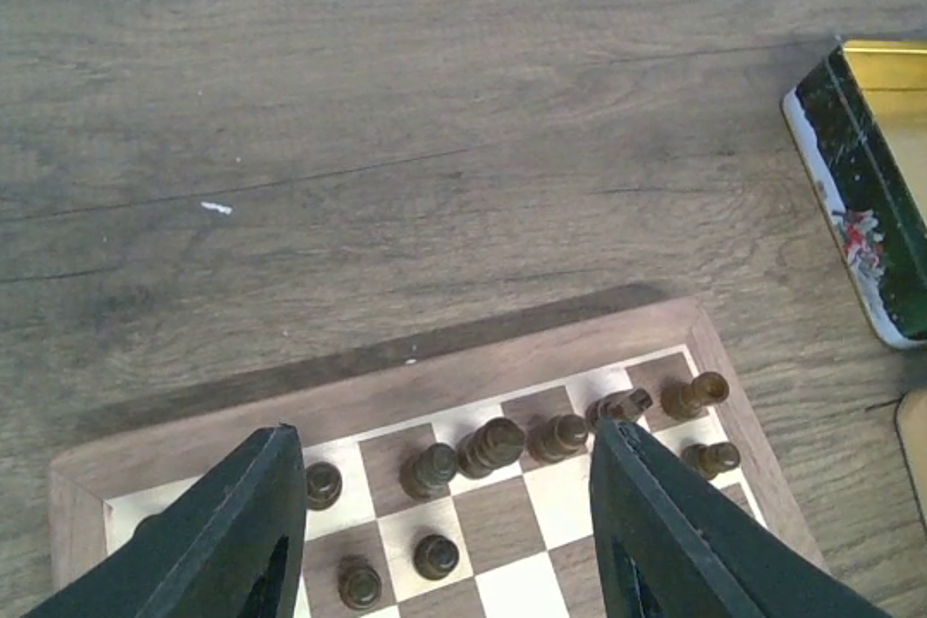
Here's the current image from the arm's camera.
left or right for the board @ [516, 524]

Easy: right.

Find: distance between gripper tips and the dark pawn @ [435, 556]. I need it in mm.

Roughly 171 mm.

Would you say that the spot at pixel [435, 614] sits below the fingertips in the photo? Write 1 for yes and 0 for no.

1.

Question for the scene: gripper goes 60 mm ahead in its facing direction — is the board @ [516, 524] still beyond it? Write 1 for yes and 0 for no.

1

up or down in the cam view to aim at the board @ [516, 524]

Head down to aim at the board @ [516, 524].

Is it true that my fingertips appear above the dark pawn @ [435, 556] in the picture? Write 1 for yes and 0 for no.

1.

